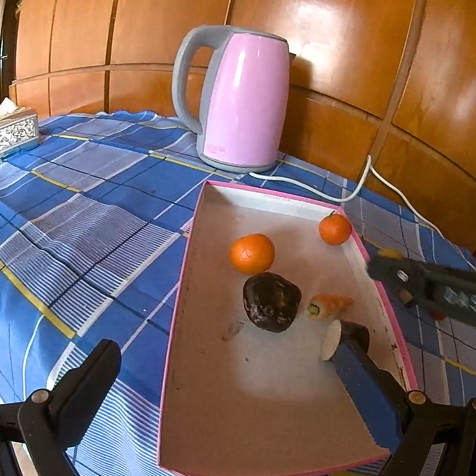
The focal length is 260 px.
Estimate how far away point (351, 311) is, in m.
0.23
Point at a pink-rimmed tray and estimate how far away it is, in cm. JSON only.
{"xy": [251, 407], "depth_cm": 15.3}
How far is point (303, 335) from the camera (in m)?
0.20
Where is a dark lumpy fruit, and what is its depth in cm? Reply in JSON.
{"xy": [272, 299], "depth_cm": 18.9}
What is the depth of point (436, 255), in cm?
36.4
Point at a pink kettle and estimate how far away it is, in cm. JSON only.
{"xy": [238, 128], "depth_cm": 35.3}
